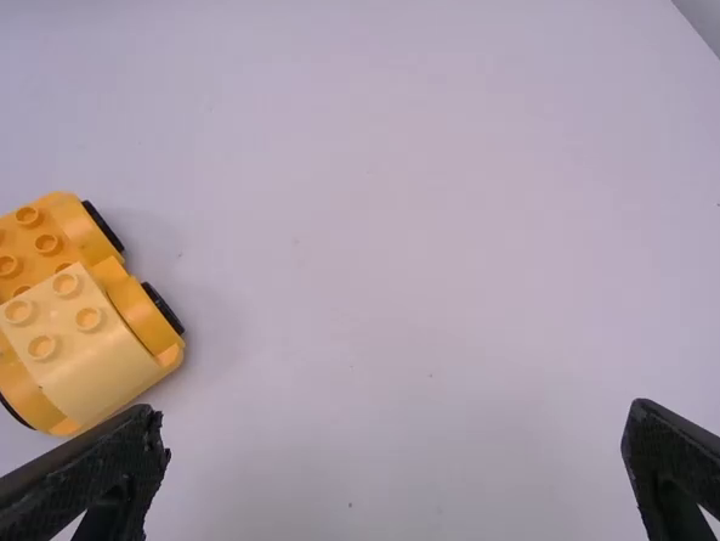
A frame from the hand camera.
[INFO] the paler yellow block @ (91, 341) lateral side: left
[INFO] end effector to the paler yellow block @ (91, 341) axial: 66 mm
